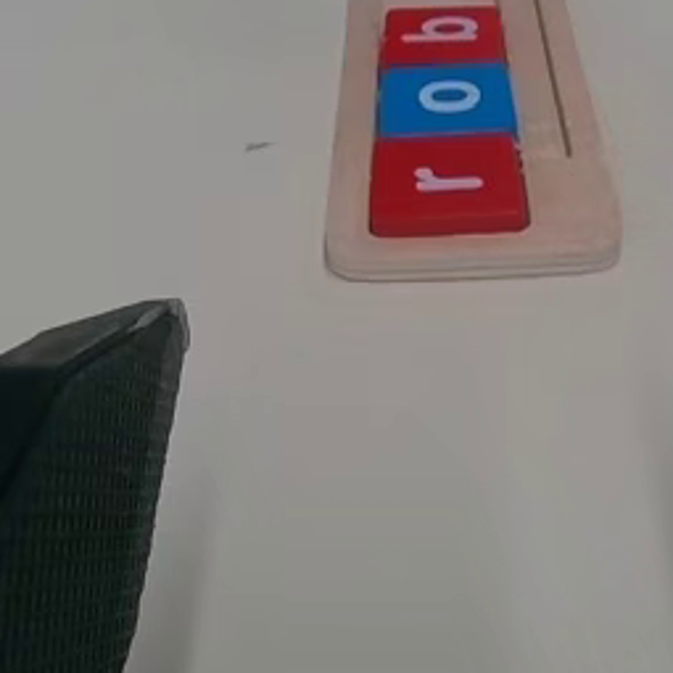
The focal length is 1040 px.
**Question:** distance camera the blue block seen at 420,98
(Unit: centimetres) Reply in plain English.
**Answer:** Depth: 25.4 cm.

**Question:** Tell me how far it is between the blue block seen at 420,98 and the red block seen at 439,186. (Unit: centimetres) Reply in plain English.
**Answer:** I get 3.6 cm.

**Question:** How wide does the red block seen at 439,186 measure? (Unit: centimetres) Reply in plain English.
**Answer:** Maybe 3.3 cm.

